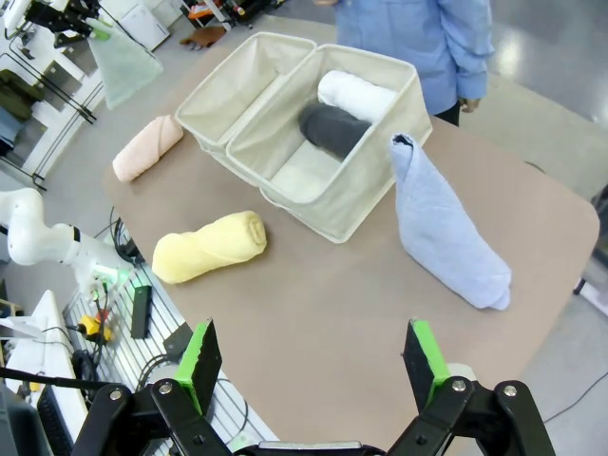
The distance from the camera to the brown table @ 332,286 comes out to 54.0 cm.
Of the spot at 217,186 and the spot at 321,281, the more distant from the viewpoint is the spot at 217,186.
As for the spot at 161,37 and the spot at 497,361, the farther away is the spot at 161,37.
The spot at 286,180 appears at a camera distance of 65.7 cm.
From the brown table @ 332,286 to the spot at 217,186 it is 35.9 cm.
Judging by eye, the spot at 20,142 is 307.4 cm from the camera.
Along the camera's viewing axis, the spot at 449,304 is 45.8 cm out.
